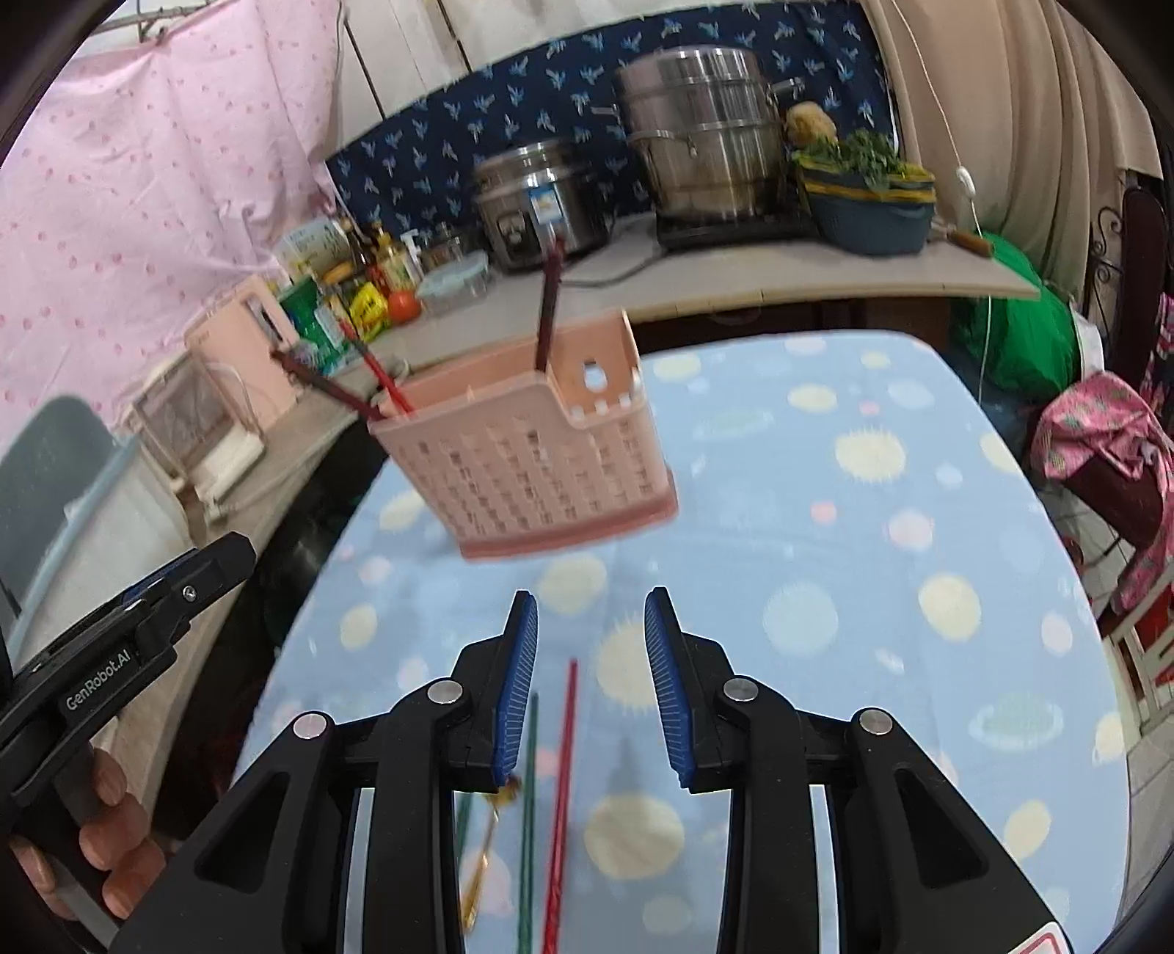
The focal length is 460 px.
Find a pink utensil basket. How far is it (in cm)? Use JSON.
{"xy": [527, 461], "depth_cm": 29.9}
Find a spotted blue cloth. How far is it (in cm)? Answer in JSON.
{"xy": [862, 541], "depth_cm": 26.9}
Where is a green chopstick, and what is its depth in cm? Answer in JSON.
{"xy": [527, 842], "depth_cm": 20.0}
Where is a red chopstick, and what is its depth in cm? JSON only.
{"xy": [572, 677], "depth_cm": 27.3}
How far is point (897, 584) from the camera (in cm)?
23.9
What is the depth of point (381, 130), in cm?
81.7
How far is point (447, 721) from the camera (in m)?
0.071
